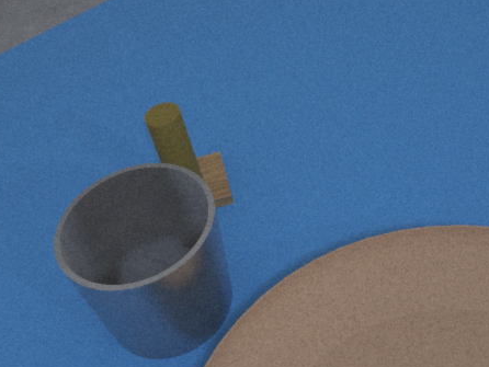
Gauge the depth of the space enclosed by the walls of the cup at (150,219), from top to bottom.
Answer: About 0.065 m
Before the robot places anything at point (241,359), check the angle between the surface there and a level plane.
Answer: About 38 deg
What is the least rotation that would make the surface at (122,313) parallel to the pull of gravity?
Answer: About 5 deg
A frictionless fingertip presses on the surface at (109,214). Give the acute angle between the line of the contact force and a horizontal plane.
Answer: About 5 deg
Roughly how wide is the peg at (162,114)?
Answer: About 0.022 m
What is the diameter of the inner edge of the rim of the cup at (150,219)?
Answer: About 0.080 m
